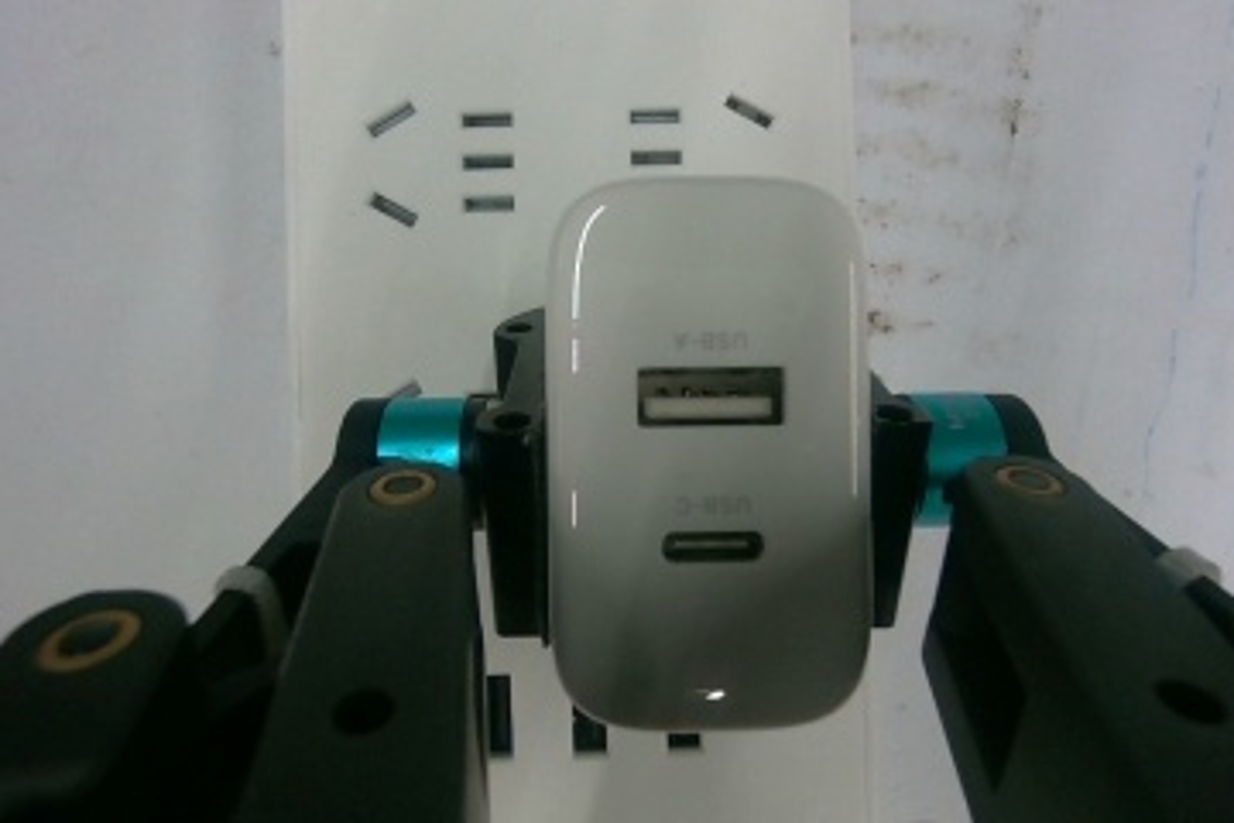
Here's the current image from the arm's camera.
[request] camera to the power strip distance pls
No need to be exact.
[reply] approximately 11 centimeters
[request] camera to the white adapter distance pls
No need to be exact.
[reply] approximately 8 centimeters
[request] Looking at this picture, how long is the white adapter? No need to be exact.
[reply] approximately 6 centimeters
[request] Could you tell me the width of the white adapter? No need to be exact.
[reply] approximately 3 centimeters
